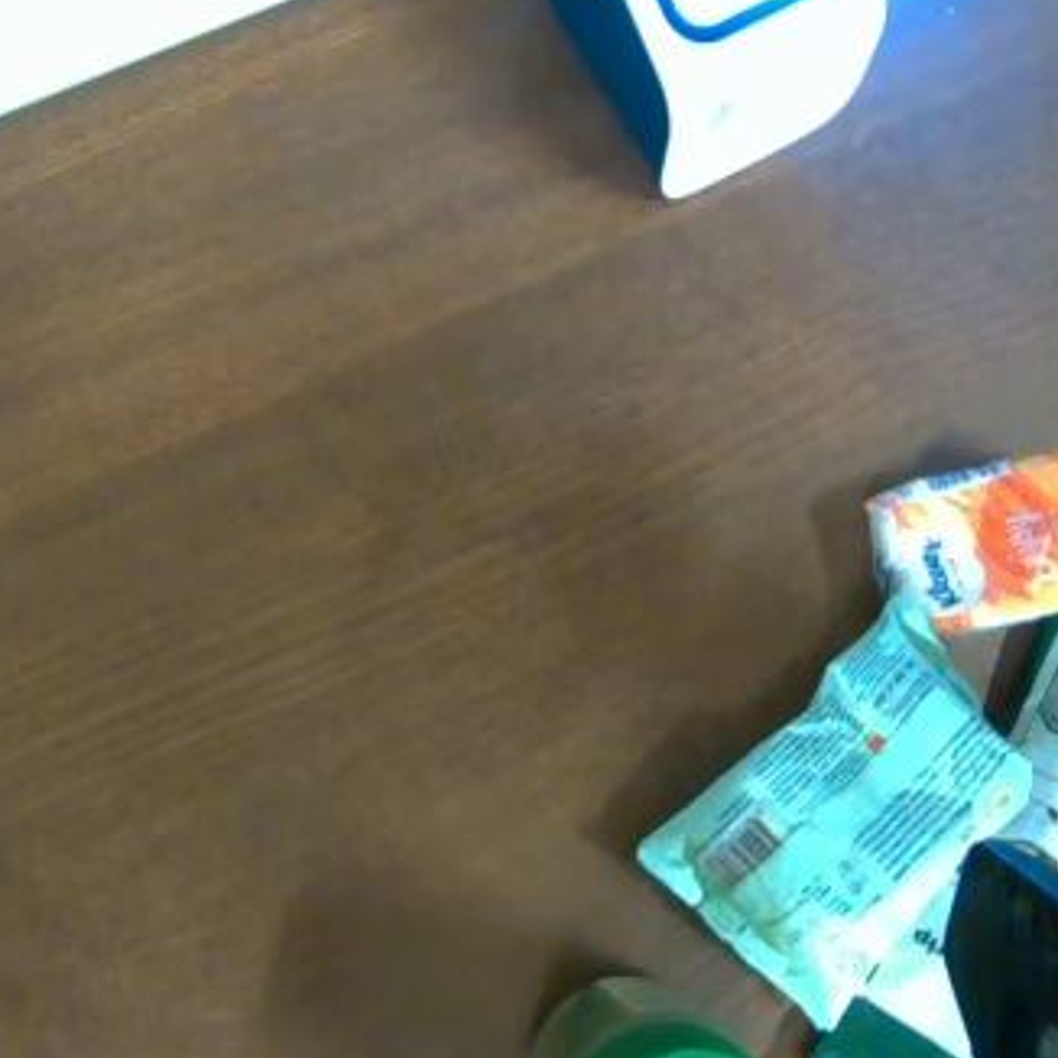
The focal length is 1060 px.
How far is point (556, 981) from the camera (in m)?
0.358
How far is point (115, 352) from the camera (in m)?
0.394
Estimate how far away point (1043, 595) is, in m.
0.354
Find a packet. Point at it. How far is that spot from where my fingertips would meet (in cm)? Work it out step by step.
Where the fingertips would meet: pixel (428, 913), depth ≈ 9.5 cm
Packet: pixel (1001, 546), depth ≈ 36.1 cm
Ahead = object depth − fingertip depth = 36.1 − 9.5 = 26.6 cm
Right of the fingertips ≈ 19.4 cm
Down from the fingertips ≈ -3.2 cm
Distance = √(ahead² + right² + down²) = √(26.6² + 19.4² + (-3.2)²) = 33.1 cm
